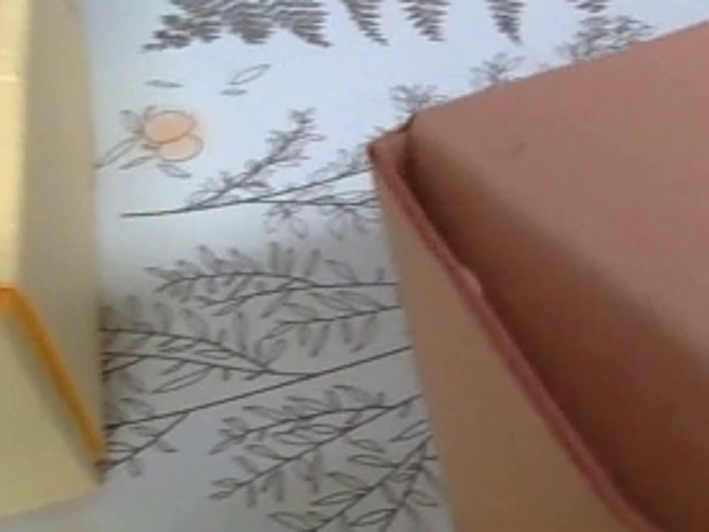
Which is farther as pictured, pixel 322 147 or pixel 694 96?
pixel 322 147

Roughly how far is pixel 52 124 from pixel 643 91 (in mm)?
124

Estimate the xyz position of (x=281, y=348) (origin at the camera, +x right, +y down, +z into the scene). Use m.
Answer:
(-0.012, 0.014, 0.177)

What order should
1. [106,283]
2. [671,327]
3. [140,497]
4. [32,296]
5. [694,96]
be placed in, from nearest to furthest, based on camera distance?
1. [671,327]
2. [694,96]
3. [32,296]
4. [140,497]
5. [106,283]

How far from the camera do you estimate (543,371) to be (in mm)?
71

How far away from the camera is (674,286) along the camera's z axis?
2.41 inches

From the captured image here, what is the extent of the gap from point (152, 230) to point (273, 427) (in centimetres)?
5.2

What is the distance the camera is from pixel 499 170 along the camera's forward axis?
7.6 centimetres

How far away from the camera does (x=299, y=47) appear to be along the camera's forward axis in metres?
0.231

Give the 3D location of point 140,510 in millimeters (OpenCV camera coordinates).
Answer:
(-32, 37, 160)

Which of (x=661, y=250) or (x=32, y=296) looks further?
(x=32, y=296)

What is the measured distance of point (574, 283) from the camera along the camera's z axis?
66 millimetres

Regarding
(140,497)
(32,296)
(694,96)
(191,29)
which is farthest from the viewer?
(191,29)

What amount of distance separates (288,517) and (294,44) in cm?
11.6

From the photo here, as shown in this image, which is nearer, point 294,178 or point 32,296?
point 32,296

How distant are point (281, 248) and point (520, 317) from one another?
0.122m

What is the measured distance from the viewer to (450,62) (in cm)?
22.3

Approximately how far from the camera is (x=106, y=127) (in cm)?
21.9

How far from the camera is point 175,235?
0.197 m

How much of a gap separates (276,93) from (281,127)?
0.011 meters

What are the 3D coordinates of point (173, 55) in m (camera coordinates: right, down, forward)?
(-0.039, -0.047, 0.233)

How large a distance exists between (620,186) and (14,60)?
0.401 feet

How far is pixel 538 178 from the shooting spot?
0.243 ft
